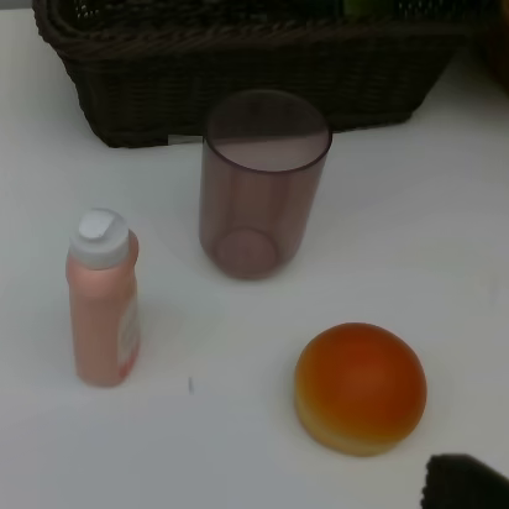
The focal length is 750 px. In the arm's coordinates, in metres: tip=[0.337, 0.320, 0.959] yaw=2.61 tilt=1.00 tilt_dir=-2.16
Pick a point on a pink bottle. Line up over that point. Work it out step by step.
Pink bottle: pixel (104, 303)
Going straight down, the gripper lands: below the image
Error right in the image ≈ -0.011 m
Error up in the image ≈ 0.153 m
Image right, in the arm's axes = (cos(yaw), sin(yaw)) = (cos(2.61), sin(2.61)) = (-0.862, 0.507)
Image up, in the arm's axes = (-sin(yaw), cos(yaw)) = (-0.507, -0.862)
Move = error right · image right + error up · image up = -0.011 · (-0.862, 0.507) + 0.153 · (-0.507, -0.862) = (-0.068, -0.137) m
Target = tip + move = (0.337, 0.320) + (-0.068, -0.137) = (0.269, 0.183) m
Distance to move = √((-0.068)² + (-0.137)²) = 0.153 m
Lined up before the move (within 0.02 m)? 0.153 ≥ 0.02, so no
